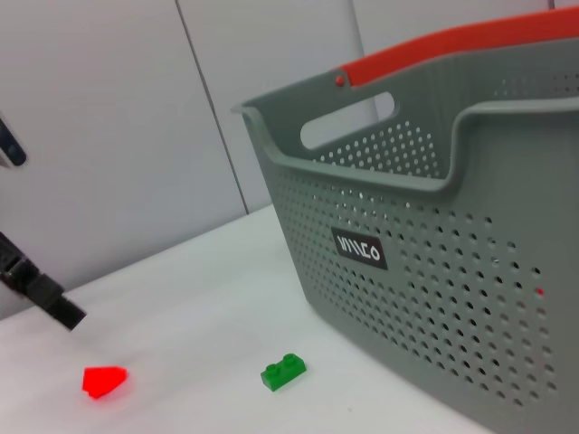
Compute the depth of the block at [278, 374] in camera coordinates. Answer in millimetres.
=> It's 414 millimetres away.
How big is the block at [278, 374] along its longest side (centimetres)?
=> Somewhere around 3.4 centimetres.
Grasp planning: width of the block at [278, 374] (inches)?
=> I'd say 0.7 inches.
